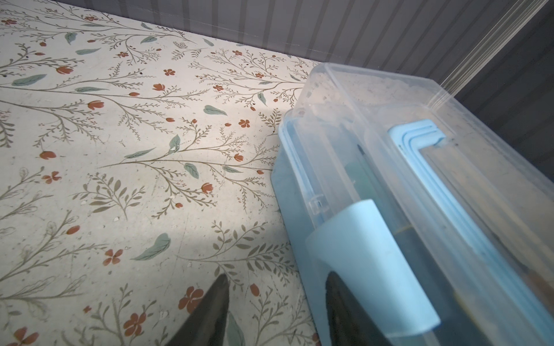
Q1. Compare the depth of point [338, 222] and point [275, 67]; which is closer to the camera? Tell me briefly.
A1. Should be point [338, 222].

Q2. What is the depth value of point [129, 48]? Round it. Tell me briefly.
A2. Roughly 30 centimetres from the viewpoint.

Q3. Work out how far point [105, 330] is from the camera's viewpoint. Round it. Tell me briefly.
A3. About 13 centimetres from the camera.

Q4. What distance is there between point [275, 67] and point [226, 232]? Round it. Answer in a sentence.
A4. I'd say 33 centimetres.

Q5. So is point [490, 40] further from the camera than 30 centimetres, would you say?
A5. Yes.

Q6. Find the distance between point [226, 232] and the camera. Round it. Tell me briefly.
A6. Around 18 centimetres.

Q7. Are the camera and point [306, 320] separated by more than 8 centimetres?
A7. Yes.

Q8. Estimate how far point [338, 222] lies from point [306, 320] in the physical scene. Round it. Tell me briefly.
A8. ~11 centimetres

